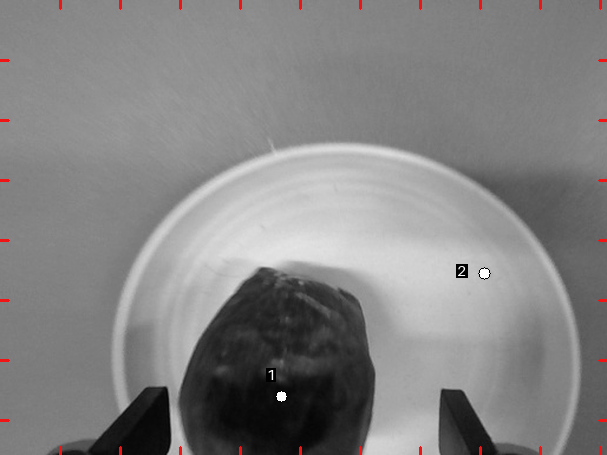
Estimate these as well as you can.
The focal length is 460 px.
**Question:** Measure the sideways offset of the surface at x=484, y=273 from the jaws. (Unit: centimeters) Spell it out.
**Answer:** eight centimetres to the right

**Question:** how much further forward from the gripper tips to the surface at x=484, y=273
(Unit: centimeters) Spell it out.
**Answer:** four centimetres

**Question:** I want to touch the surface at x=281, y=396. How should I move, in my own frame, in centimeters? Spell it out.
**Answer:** zero centimetres to the left; two centimetres up; three centimetres back

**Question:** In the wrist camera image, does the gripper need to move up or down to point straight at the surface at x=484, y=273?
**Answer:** up

